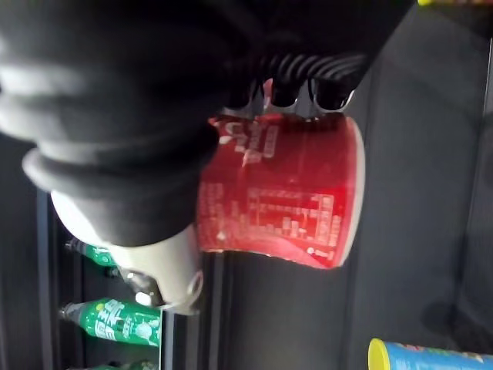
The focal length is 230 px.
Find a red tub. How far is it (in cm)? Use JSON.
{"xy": [284, 192], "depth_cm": 9.1}
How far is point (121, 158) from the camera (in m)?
0.049
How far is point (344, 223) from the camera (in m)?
0.089
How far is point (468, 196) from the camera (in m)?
0.364
